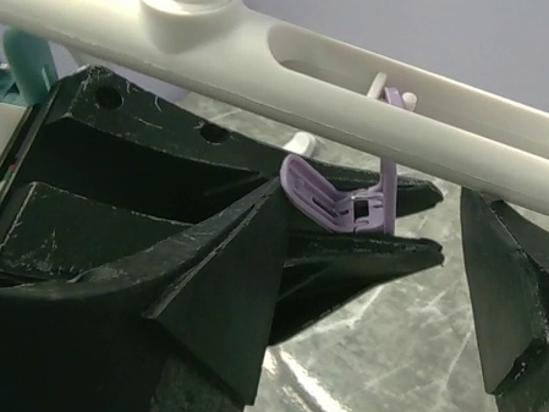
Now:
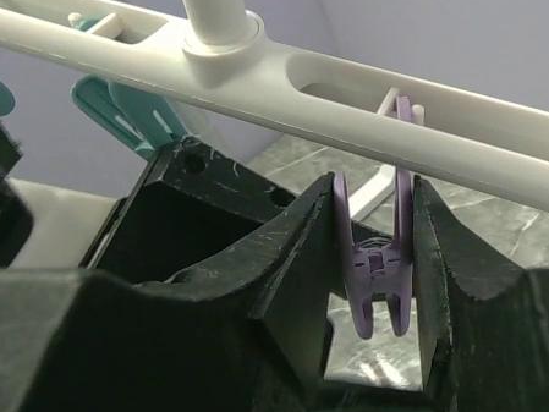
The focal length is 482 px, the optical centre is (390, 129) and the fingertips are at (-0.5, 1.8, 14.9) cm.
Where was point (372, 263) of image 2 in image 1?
[355, 215]
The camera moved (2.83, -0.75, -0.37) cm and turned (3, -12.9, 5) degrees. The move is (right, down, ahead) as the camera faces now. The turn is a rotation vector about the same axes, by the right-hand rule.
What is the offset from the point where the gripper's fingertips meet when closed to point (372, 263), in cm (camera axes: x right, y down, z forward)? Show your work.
Match in image 1: (355, 215)
Lens distortion: small
With the camera's turn undone = (355, 215) rotated by (-3, 12.9, -5) degrees = (473, 240)
Parallax in x = 473 - 372 = 101 px
Pixels from centre = 473 - 390 = 83 px
Depth = (focal length × move right - pixels from centre × move ahead) / parallax = (482 × 2.83 - 83 × (-0.37)) / 101 = (1364.06 - (-30.71)) / 101 = 1394.77 / 101 = 13.8 cm
Right of the camera = (x - centre x) × depth / focal length = (372 - 390) × 13.8 / 482 = -0.5 cm
Down from the camera = (y - centre y) × depth / focal length = (263 - 129) × 13.8 / 482 = 3.8 cm
From the fingertips = (right, down, depth) - fingertips = (-0.5, 3.8, 13.8) - (-0.5, 1.8, 14.9) = (0.0, 2.0, -1.1) cm
If I closed now, would that point be between the fingertips? yes
